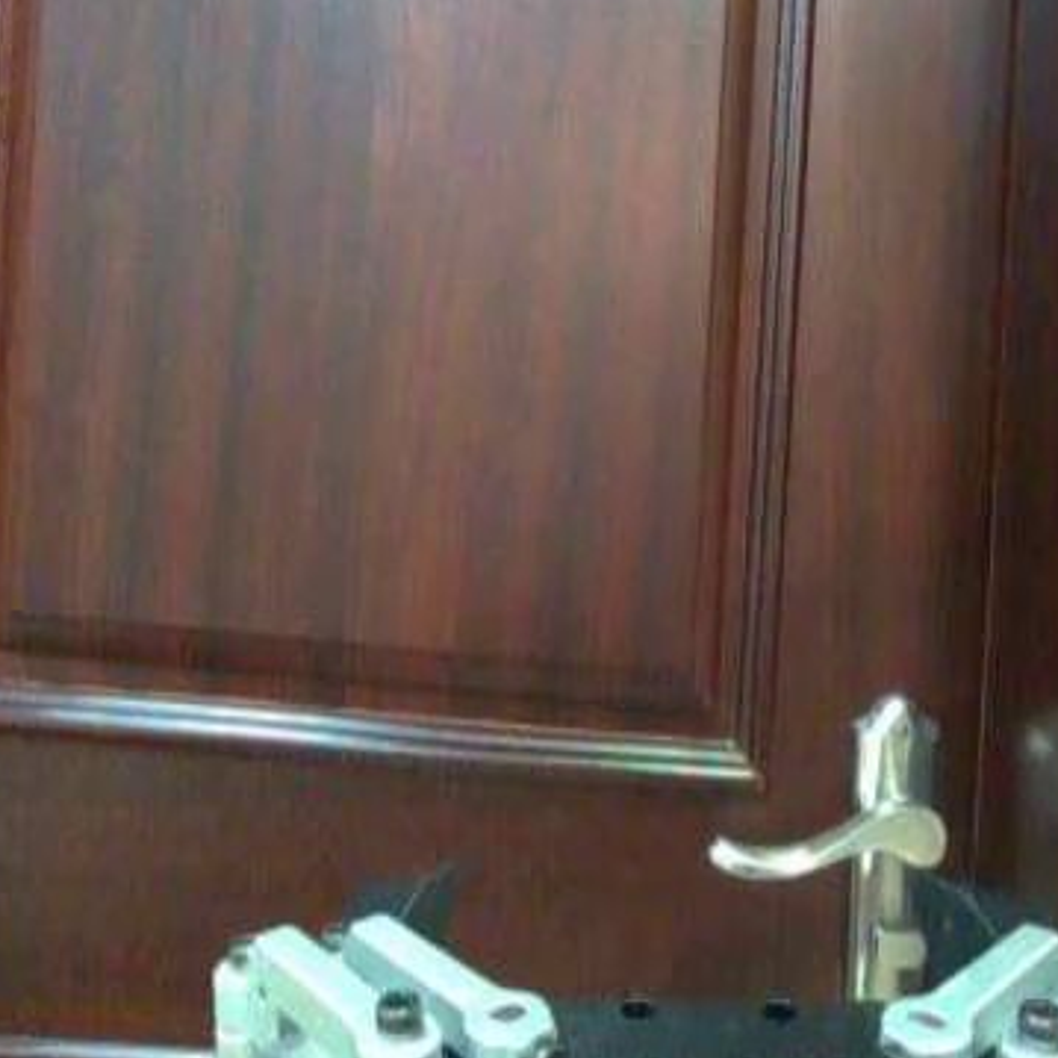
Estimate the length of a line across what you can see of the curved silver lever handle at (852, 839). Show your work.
True size ≈ 12.2 cm
Endpoints: (711, 852), (943, 832)
Size in pixels = √((943 - 711)² + (852 - 832)²) = 233 px
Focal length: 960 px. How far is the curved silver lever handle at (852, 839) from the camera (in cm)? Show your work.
Distance = focal length · true size / size in pixels = 960 · 12.2 / 233 = 50.3 cm
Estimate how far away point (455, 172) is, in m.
0.510
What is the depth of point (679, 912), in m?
0.502
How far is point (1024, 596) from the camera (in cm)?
47.6
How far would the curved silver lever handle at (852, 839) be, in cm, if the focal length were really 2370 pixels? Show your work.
Distance = focal length · true size / size in pixels = 2370 · 12.2 / 233 = 124.1 cm
